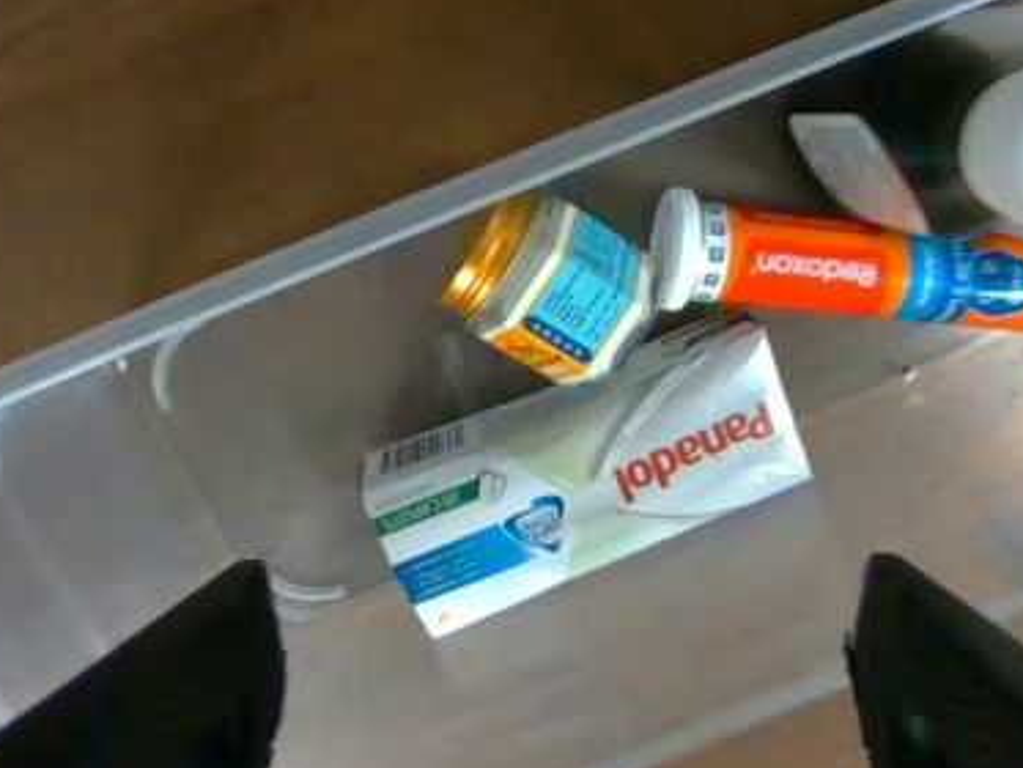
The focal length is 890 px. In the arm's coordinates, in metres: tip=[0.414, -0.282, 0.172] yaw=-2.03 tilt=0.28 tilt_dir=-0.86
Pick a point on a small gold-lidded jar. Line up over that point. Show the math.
Small gold-lidded jar: at (552, 275)
Going straight down, the gripper lands at: (511, 316)
Gap right in the image: about 0.010 m
Gap up in the image: about 0.011 m
Image right, in the arm's axes = (cos(yaw), sin(yaw)) = (cos(-2.03), sin(-2.03)) = (-0.443, -0.896)
Image up, in the arm's axes = (-sin(yaw), cos(yaw)) = (0.896, -0.443)
Move = gap right * image right + gap up * image up = 0.010 * (-0.443, -0.896) + 0.011 * (0.896, -0.443) = (0.005, -0.014) m
New position = tip + move = (0.414, -0.282) + (0.005, -0.014) = (0.419, -0.296) m
Distance to move = sqrt(0.005^2 + (-0.014)^2) = 0.015 m
Already lined up (within 0.02 m)? 0.015 < 0.02, so yes
